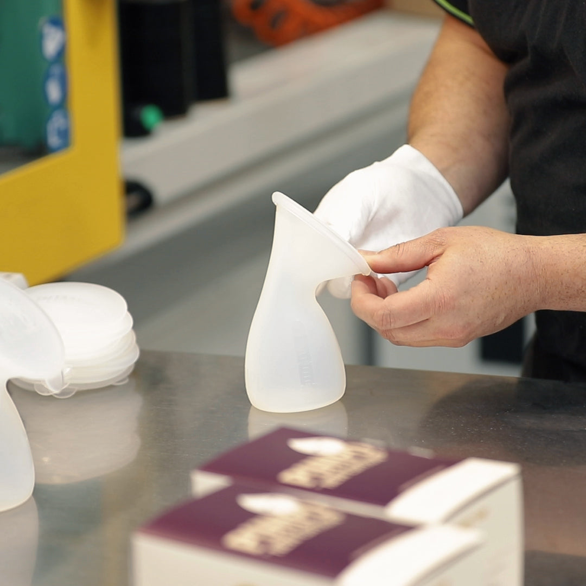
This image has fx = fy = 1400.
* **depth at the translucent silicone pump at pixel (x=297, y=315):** 75.4 cm
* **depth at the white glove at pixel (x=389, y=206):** 83.1 cm
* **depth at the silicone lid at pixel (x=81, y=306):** 81.3 cm
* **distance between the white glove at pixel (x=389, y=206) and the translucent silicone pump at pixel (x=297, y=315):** 11.4 cm
